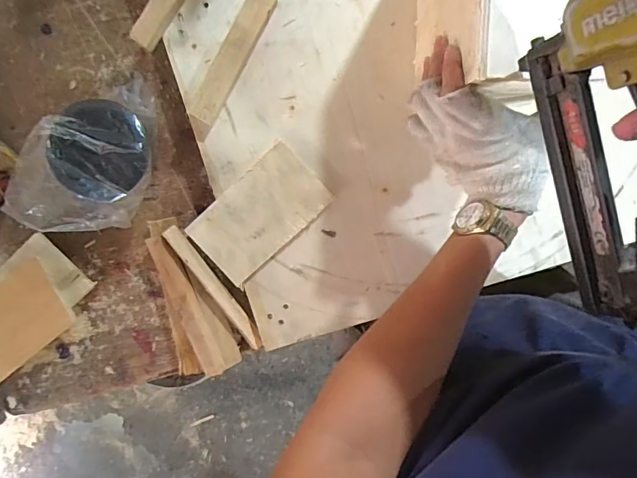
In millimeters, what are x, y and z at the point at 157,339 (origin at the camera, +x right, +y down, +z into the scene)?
(-210, 131, 550)

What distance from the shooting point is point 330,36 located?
480 mm

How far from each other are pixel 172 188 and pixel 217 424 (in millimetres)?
1068

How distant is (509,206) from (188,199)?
1.175ft

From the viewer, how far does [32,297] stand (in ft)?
1.783

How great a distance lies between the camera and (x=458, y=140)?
384 mm

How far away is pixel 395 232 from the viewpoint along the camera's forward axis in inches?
20.16

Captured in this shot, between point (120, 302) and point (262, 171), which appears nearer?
point (262, 171)

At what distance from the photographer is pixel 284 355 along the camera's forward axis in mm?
1345

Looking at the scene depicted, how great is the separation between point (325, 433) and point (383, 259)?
240 mm

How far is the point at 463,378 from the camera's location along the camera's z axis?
35.8 cm

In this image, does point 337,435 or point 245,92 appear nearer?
point 337,435

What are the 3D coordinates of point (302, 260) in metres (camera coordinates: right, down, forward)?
(-0.019, 0.026, 0.513)

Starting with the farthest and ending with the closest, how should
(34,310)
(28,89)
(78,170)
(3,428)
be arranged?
(3,428) → (34,310) → (28,89) → (78,170)

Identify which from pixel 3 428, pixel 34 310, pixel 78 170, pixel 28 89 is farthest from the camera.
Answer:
pixel 3 428

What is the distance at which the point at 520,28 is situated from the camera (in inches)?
12.89

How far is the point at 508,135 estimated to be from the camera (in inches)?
14.53

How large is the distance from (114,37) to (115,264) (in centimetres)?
27.0

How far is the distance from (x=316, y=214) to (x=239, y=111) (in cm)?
14.5

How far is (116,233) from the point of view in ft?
1.705

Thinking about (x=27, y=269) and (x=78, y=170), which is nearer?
(x=78, y=170)

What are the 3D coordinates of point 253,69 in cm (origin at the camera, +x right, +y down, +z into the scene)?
(-7.2, -18.8, 47.4)

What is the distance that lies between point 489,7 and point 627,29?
5.04 inches
